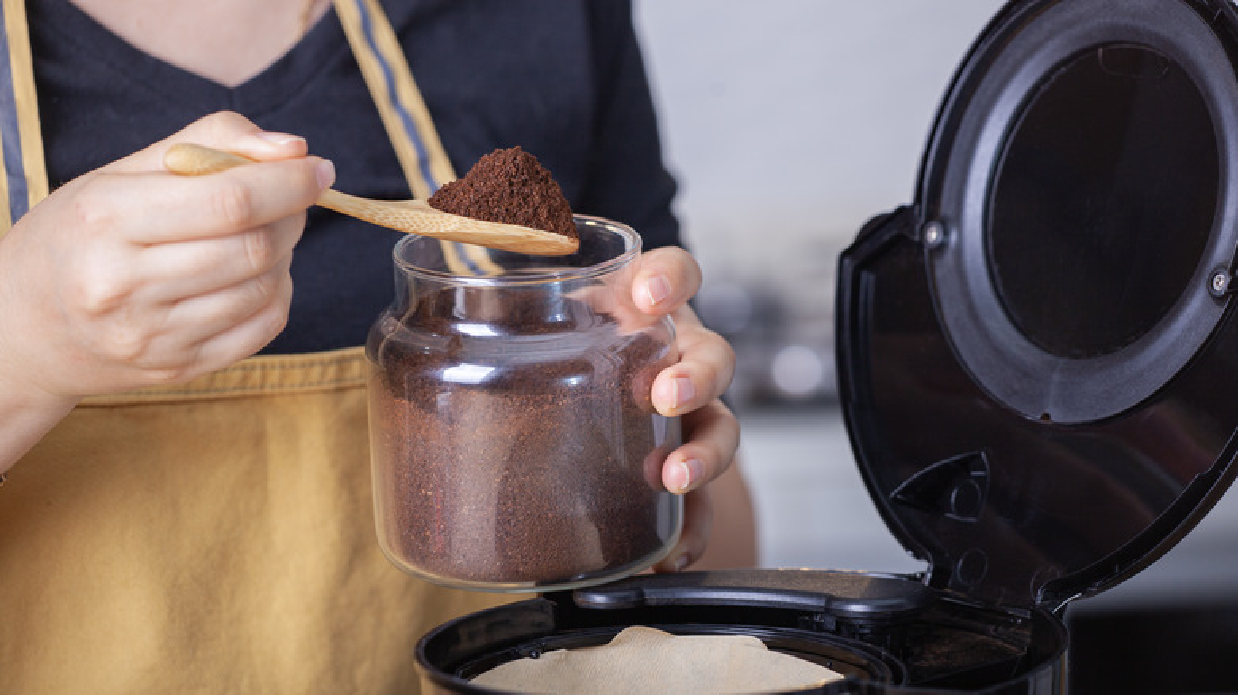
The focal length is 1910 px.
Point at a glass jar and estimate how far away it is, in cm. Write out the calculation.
Pixel: (519, 419)
Edge pixels: (513, 254), (529, 587)
Span in the image = sqrt((529 - 513)**2 + (587 - 254)**2) = 333 px
Physical span ~ 10.2 cm
Distance from the camera = focal length * physical span / span in the image = 1910 * 10.2 / 333 = 58.5 cm
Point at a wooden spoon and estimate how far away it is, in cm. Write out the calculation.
Pixel: (392, 210)
Edge pixels: (164, 156), (573, 251)
Span in the image = sqrt((573 - 164)**2 + (251 - 156)**2) = 420 px
Physical span ~ 12.9 cm
Distance from the camera = focal length * physical span / span in the image = 1910 * 12.9 / 420 = 58.7 cm
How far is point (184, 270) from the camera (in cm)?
53.4
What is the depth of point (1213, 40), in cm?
56.8
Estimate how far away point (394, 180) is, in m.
0.75
